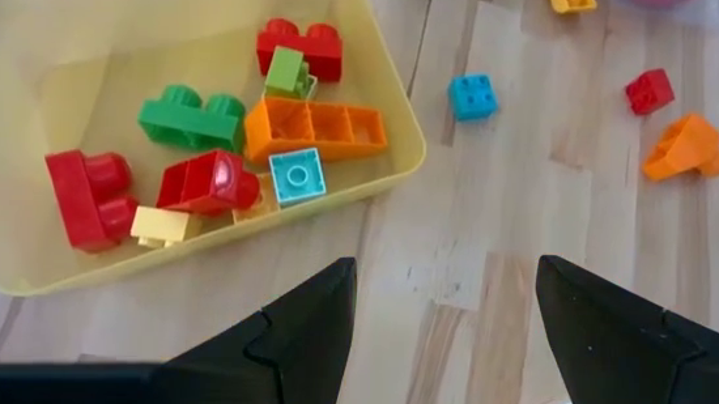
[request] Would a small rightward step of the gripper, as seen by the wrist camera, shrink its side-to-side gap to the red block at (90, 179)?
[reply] No
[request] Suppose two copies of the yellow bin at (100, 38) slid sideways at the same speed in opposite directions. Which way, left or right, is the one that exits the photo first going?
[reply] Left
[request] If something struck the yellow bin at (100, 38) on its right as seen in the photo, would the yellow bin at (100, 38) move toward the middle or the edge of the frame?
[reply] The edge
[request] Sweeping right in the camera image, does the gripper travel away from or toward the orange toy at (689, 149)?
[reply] Toward
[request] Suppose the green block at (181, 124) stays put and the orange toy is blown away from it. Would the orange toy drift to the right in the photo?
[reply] Yes
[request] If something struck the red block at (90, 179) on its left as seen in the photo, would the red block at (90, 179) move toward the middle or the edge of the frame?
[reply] The middle
